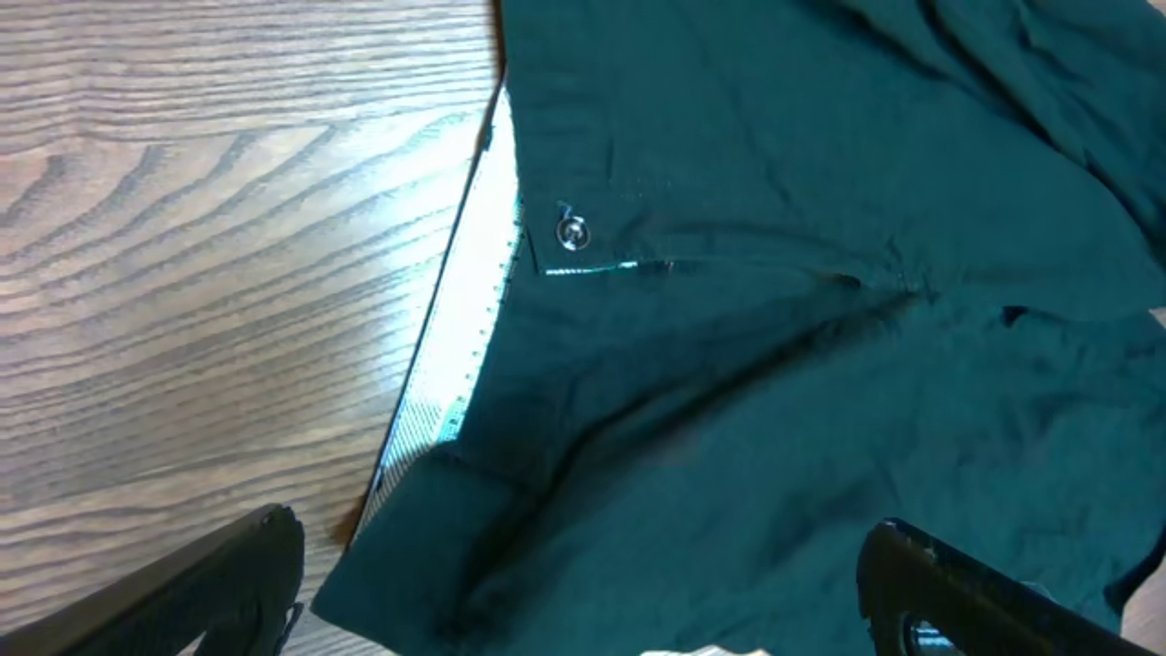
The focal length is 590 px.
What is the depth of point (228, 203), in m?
0.23
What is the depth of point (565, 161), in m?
0.27
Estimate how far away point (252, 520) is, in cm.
8.4
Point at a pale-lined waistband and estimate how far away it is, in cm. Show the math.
Pixel: (456, 347)
Edges: (428, 313), (490, 333)
Apparent size = sqrt((490 - 428)**2 + (333 - 313)**2) = 65 px
Actual size ~ 2.8 cm
Depth = focal length * actual size / apparent size = 590 * 2.8 / 65 = 25.4 cm
